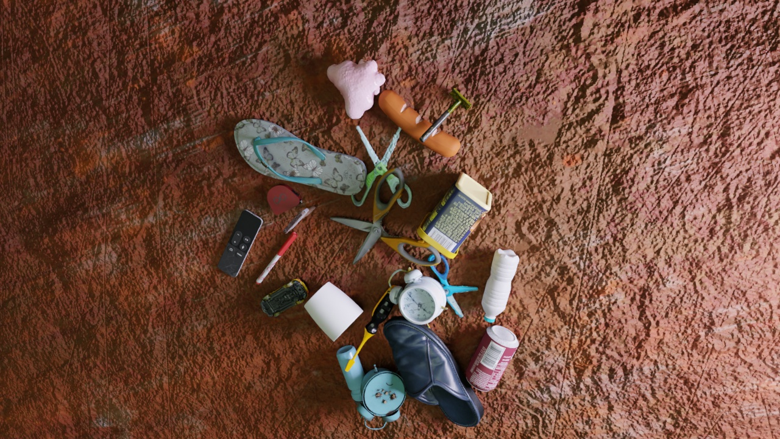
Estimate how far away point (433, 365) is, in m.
1.011
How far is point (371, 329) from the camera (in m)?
1.060
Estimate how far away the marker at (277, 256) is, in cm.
111.0
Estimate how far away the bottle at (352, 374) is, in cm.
112.7
